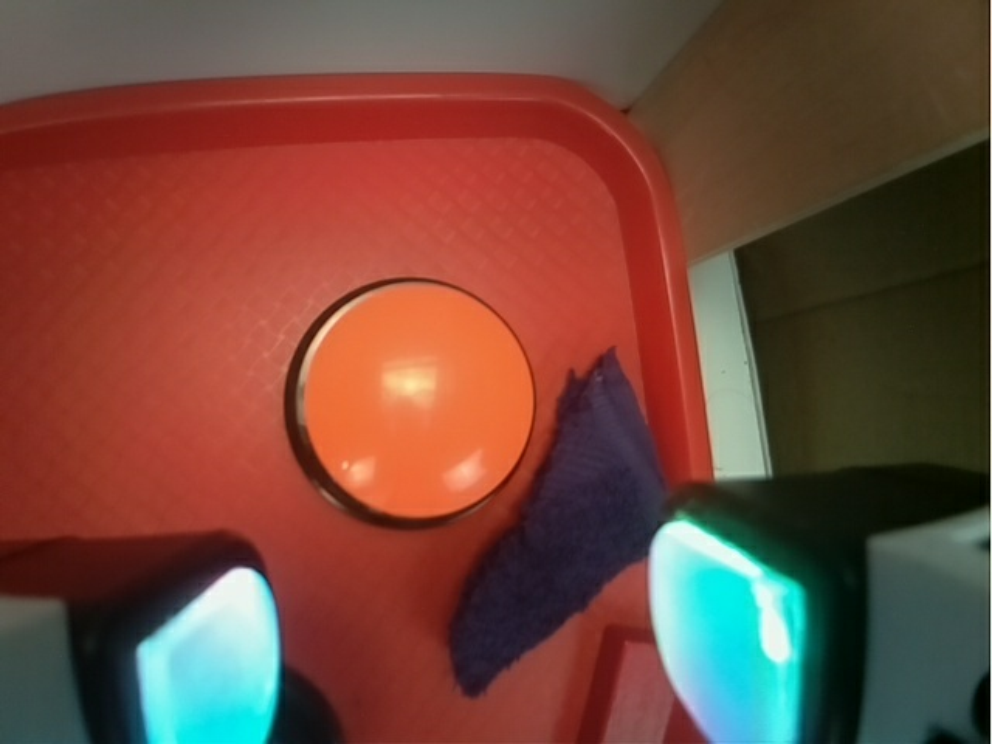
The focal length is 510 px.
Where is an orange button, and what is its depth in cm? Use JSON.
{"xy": [411, 388], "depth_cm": 15.8}
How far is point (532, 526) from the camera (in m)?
0.183
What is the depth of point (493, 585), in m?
0.178
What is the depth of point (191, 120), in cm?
17.3
